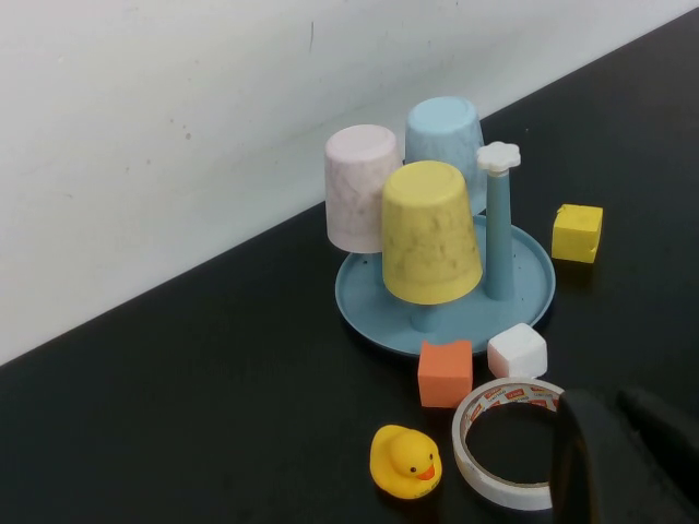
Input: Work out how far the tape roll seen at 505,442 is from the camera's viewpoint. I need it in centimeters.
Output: 45.6 cm
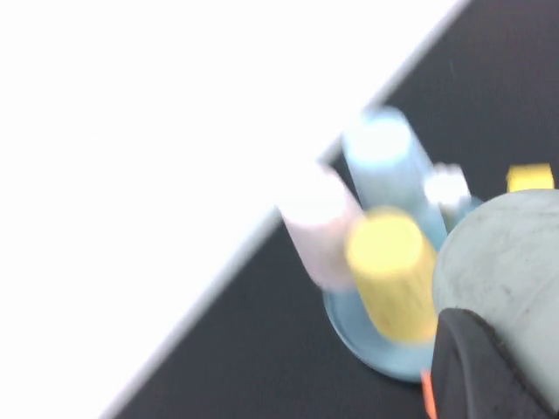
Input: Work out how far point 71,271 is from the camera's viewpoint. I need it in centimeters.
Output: 49.6 cm
